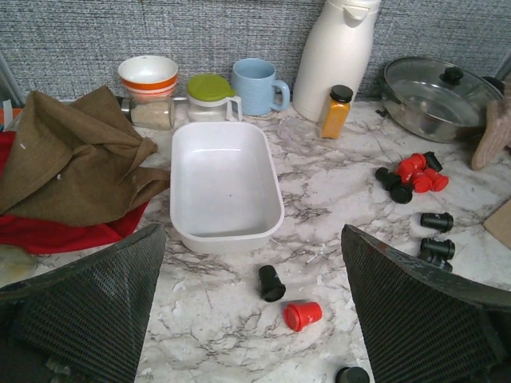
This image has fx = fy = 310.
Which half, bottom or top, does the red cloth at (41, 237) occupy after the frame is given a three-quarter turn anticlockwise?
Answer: Top
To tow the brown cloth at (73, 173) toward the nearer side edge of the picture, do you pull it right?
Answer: No
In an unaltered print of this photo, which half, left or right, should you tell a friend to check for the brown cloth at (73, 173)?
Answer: Left
